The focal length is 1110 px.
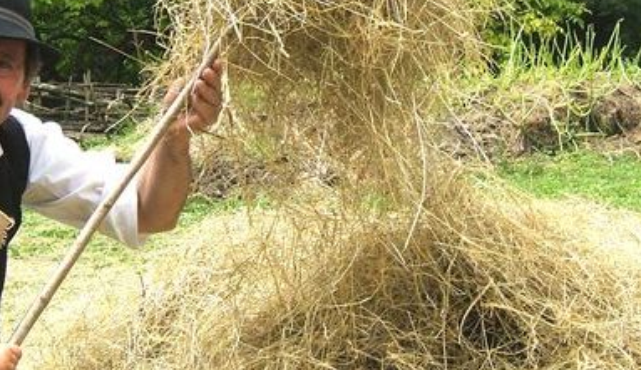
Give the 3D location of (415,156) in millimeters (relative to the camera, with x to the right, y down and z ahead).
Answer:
(253, -75, 2938)

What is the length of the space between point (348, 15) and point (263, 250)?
0.85 meters

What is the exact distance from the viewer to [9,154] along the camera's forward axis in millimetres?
3025

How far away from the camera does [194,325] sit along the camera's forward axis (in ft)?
11.4

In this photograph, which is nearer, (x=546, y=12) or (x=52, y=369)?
(x=52, y=369)

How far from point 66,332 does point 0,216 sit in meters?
1.95

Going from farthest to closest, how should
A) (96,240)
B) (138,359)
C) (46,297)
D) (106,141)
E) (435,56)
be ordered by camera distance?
(106,141)
(96,240)
(138,359)
(435,56)
(46,297)

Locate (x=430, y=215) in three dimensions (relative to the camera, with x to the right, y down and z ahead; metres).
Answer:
(0.31, 0.09, 3.15)

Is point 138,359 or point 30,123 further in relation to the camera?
point 138,359

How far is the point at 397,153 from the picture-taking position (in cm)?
286

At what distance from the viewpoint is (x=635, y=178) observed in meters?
8.67

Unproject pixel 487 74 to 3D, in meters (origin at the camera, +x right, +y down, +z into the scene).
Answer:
(0.53, -0.35, 3.48)

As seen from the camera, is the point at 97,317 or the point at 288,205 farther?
the point at 97,317

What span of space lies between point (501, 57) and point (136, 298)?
9118 millimetres

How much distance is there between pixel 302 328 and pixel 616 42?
38.6 ft

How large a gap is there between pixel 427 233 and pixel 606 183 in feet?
18.4

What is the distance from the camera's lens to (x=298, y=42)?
2.74 metres

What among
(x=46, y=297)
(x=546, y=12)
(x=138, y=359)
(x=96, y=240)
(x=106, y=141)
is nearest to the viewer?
(x=46, y=297)

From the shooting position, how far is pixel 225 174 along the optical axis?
7.50 metres

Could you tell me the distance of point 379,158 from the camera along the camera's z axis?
2884mm

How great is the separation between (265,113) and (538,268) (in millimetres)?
969

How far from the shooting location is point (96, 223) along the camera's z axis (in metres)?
2.50

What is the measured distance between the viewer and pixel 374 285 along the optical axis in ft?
10.5
